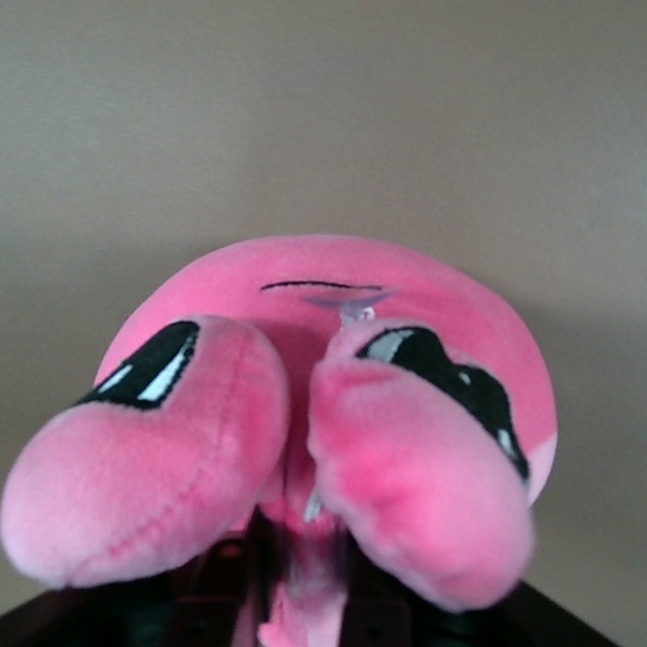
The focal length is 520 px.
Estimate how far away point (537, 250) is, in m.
0.264
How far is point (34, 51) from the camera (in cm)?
24.8
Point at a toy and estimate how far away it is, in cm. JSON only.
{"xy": [334, 384], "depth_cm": 11.4}
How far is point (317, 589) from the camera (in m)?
0.143
